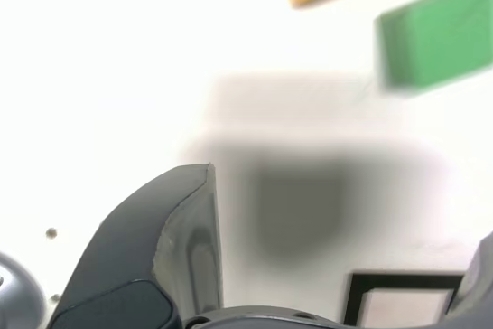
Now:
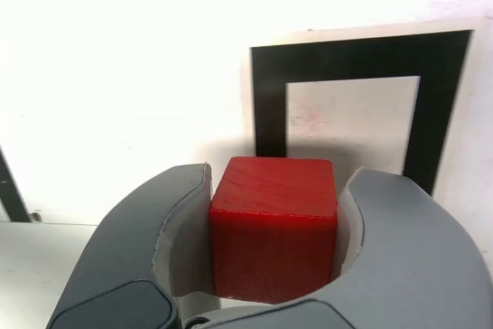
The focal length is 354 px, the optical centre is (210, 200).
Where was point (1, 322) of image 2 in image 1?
out of view
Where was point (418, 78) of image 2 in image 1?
[451, 291]
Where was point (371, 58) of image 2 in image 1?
[425, 280]
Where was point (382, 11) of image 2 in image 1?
[435, 258]
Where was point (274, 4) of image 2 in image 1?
[372, 250]
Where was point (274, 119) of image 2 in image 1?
[359, 307]
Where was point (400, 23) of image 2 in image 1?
[444, 265]
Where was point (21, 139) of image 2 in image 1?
hidden
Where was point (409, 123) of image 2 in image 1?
[443, 312]
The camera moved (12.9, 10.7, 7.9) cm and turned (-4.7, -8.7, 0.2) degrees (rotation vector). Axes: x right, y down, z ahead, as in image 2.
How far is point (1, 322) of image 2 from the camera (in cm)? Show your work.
In image 1: out of view, so can't triangulate
Depth ≈ 34.2 cm
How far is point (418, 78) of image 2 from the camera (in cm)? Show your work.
In image 1: (451, 291)
Lens distortion: small
With the camera's turn undone = (451, 291) rotated by (4.7, 8.7, -0.2) degrees = (534, 269)
Shift in y = 269 - 78 = 191 px
Pixels from centre = 269 - 200 = 69 px
Depth = (focal length · move down - pixels from centre · move ahead) / shift = (354 · 10.7 - 69 · 7.9) / 191 = (3787.8 - 545.1) / 191 = 3242.7 / 191 = 17.0 cm
